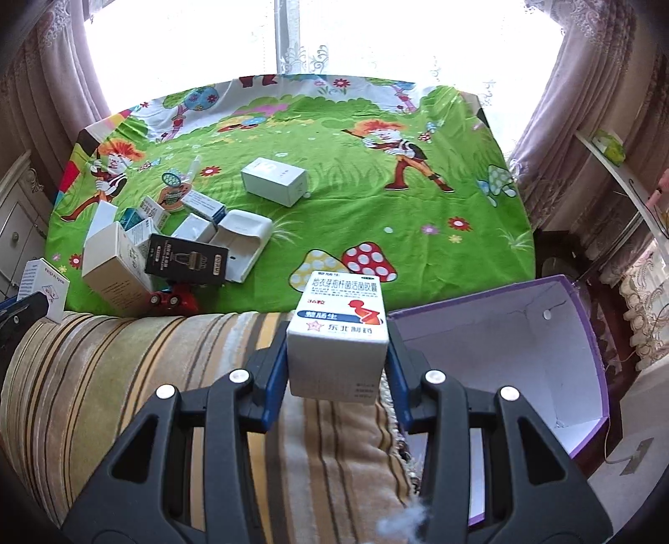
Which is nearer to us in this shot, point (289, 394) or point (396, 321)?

Point (289, 394)

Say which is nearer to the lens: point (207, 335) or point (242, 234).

Point (207, 335)

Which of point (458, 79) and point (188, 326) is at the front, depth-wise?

Point (188, 326)

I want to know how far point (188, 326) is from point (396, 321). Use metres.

Roughly 0.195 metres

